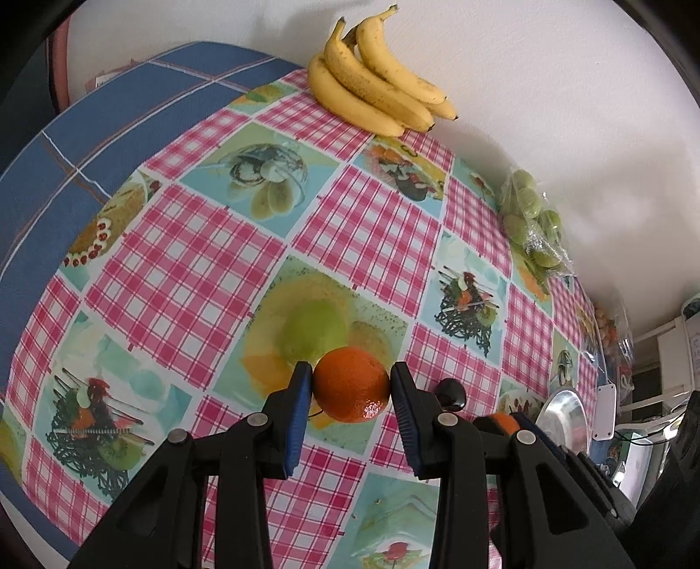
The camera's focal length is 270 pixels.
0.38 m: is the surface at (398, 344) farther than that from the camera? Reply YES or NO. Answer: NO
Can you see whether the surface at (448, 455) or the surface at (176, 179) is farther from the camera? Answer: surface at (176, 179)
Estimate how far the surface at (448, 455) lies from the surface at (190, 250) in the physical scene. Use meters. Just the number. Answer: 0.197
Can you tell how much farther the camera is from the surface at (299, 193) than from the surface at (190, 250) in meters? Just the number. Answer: 0.053
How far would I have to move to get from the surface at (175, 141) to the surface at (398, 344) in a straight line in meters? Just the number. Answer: 0.287
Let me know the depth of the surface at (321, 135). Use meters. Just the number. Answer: 0.261
